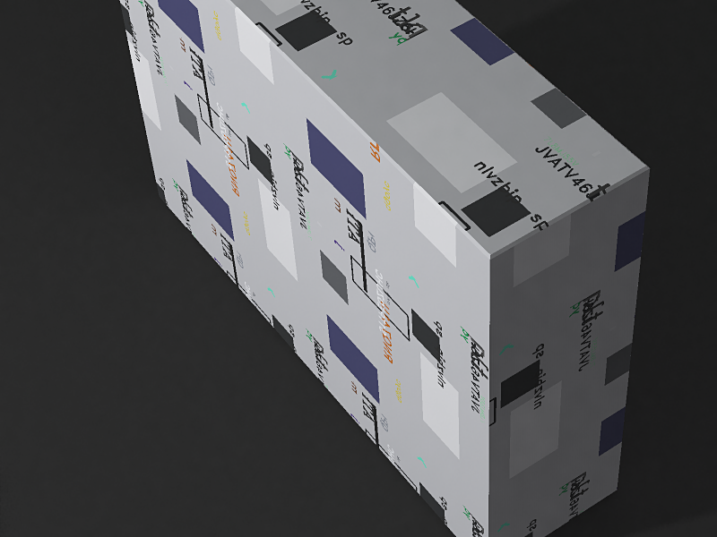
Along the viewing direction, how far away is pixel <246, 302> (meters)?
The depth is 0.670 m.
Pixel <611, 416> and pixel <151, 105>: which one is nearer to the camera?
Pixel <611, 416> is the nearer one.
How far away from the viewer does pixel <619, 488> sit (meters)?
I'd say 0.608 m.
Say which is more distant from the camera: pixel <468, 465> or pixel <296, 334>.
The more distant is pixel <296, 334>.
